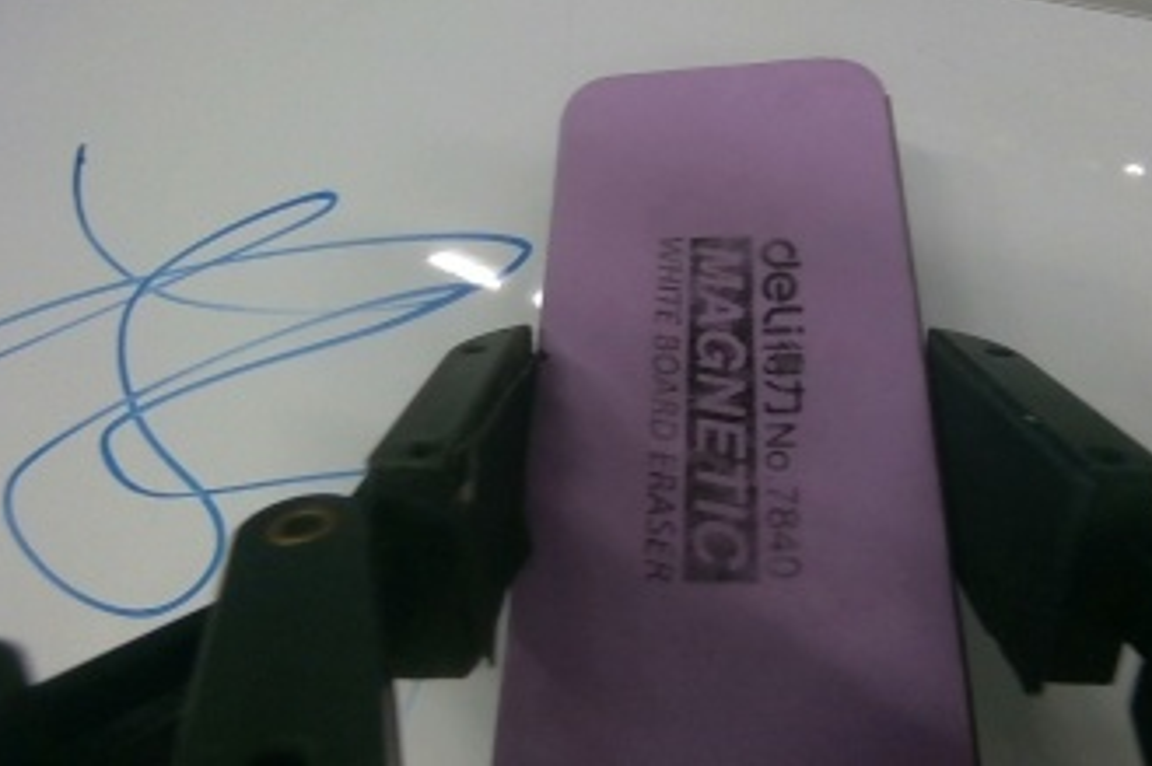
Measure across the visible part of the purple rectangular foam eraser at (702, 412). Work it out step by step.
Actual span ≈ 4.3 cm
Edge pixels: (537, 412), (926, 412)
Span in pixels = 926 - 537 = 389 px
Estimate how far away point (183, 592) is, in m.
0.12
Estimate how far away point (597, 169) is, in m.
0.10
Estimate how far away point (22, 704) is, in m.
0.05
